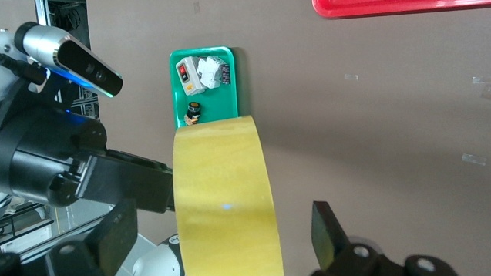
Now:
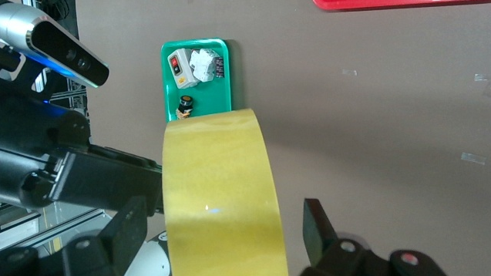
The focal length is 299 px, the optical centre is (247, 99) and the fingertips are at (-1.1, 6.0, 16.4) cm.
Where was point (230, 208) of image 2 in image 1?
[231, 202]
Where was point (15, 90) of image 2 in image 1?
[41, 101]
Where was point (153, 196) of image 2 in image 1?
[164, 195]
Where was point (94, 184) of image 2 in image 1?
[113, 184]
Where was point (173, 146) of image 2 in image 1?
[182, 150]
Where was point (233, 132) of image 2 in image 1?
[234, 137]
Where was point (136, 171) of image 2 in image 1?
[149, 172]
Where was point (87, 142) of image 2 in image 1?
[104, 147]
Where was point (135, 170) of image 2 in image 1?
[148, 172]
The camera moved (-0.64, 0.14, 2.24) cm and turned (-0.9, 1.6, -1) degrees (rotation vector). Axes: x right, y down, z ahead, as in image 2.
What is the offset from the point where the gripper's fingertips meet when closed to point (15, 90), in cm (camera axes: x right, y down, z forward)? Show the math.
In image 1: (41, 101)
Lens distortion: small, but there's too little parallax to triangulate reliably
Estimated depth ≈ 21.0 cm
Right of the camera ≈ -16.5 cm
Down from the camera ≈ -0.6 cm
Offset = (right, down, depth) - fingertips = (-16.5, -0.6, 21.0) - (-1.1, 6.0, 16.4) = (-15.4, -6.6, 4.6) cm
Between the fingers? no
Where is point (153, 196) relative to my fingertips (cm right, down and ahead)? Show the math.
In image 1: (164, 195)
Lens distortion: small
Without the rotation = (164, 195) rotated by (0.9, -1.6, 1) degrees = (154, 189)
Shift in y = 189 - 196 = -7 px, too small to triangulate
Estimated depth ≈ 21.2 cm
Right of the camera = (x - centre x) × depth / focal length = (153 - 247) × 21.2 / 299 = -6.7 cm
Down from the camera = (y - centre y) × depth / focal length = (196 - 99) × 21.2 / 299 = 6.9 cm
Offset = (right, down, depth) - fingertips = (-6.7, 6.9, 21.2) - (-1.1, 6.0, 16.4) = (-5.6, 0.9, 4.8) cm
Between the fingers? no
